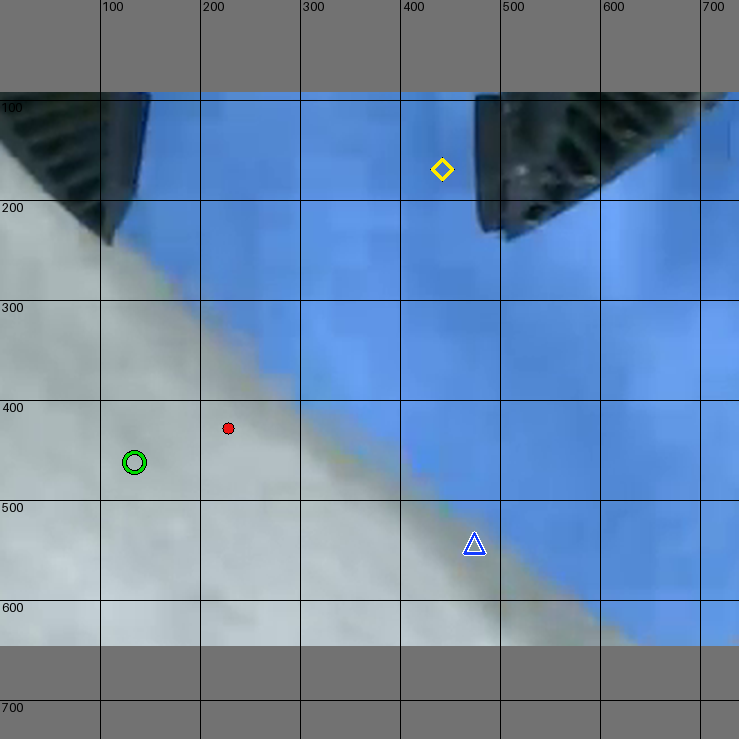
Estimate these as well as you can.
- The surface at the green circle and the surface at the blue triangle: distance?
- 61 mm
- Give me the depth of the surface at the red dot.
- 185 mm
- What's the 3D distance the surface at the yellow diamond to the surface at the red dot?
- 66 mm
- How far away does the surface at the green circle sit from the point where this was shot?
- 183 mm
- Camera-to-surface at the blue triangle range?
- 177 mm
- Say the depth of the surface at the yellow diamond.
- 201 mm
